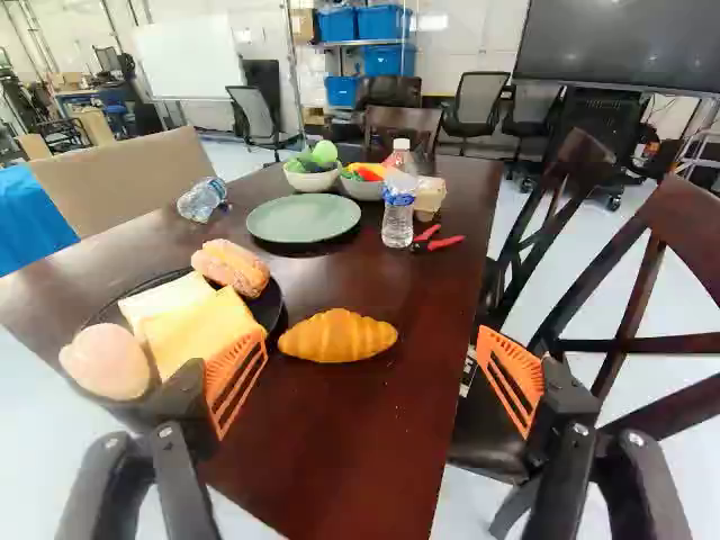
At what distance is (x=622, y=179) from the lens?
2.451 metres

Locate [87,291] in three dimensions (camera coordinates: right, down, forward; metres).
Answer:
(-0.458, 0.020, 0.424)

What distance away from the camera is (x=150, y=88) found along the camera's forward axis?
13.786 feet

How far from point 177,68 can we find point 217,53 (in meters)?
0.861

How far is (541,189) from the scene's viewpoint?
2.807 ft

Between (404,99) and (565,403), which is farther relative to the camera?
(404,99)

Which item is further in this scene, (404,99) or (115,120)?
(115,120)

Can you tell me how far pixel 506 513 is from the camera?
0.624 m

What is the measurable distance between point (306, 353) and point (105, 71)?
690.6 cm

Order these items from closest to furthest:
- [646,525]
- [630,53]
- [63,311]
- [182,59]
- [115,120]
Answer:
[646,525]
[63,311]
[630,53]
[182,59]
[115,120]

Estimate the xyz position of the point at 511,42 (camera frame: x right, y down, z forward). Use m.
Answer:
(1.575, -2.661, 2.949)

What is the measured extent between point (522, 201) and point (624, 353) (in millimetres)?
2561

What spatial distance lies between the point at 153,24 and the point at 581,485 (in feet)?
19.175

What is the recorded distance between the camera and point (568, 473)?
0.293 feet

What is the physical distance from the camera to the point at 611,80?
2244 mm

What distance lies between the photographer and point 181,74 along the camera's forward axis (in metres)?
3.833

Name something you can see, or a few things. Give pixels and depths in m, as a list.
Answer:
- grey bowl (362, 190): 0.672 m
- white bowl (309, 181): 0.721 m

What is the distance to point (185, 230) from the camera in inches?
23.31
